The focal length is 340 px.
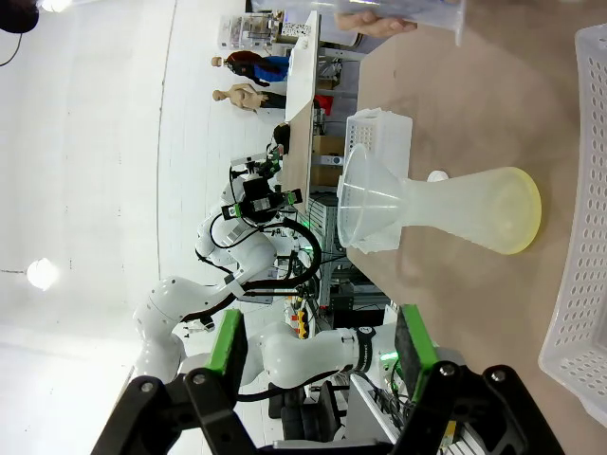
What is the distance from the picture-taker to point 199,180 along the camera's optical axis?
3622 millimetres

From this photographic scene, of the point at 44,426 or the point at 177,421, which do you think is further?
the point at 44,426

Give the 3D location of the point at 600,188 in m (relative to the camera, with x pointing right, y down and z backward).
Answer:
(0.241, -0.037, -0.205)

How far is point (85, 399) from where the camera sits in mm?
2566

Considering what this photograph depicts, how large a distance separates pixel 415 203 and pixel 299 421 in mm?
2681

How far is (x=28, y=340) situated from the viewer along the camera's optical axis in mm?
2921

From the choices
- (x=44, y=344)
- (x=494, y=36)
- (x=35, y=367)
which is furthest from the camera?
(x=44, y=344)

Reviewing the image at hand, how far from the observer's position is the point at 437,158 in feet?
1.794

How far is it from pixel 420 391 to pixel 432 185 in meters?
0.269

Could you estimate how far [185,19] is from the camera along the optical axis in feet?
10.154

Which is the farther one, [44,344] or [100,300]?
[100,300]

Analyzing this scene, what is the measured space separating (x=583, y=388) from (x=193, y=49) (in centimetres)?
396.3

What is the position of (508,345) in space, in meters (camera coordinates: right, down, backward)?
(0.255, 0.141, -0.364)

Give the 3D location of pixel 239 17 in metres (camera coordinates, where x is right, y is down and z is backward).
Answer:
(-0.687, -2.244, -3.045)

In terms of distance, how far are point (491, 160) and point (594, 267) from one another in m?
0.231

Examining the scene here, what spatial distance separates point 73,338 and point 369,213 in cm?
415.4

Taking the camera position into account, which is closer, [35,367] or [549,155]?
[549,155]

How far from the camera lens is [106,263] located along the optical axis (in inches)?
141.16

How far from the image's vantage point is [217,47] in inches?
128.75

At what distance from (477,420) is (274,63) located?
3456mm

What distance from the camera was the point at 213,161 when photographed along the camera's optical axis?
3604mm

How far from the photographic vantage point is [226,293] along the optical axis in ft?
2.522

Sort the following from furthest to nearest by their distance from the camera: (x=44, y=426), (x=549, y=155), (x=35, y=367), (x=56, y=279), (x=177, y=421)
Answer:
(x=56, y=279) > (x=35, y=367) > (x=44, y=426) > (x=549, y=155) > (x=177, y=421)
